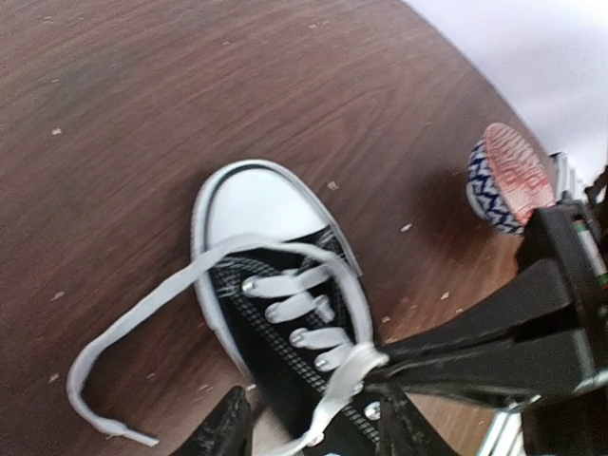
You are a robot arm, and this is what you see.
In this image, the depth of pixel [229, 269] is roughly 15.0 centimeters.
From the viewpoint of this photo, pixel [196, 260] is 15.5 centimeters away.
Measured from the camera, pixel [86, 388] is 13.3 centimeters away.
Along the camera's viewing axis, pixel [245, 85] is 23.3 centimeters out.
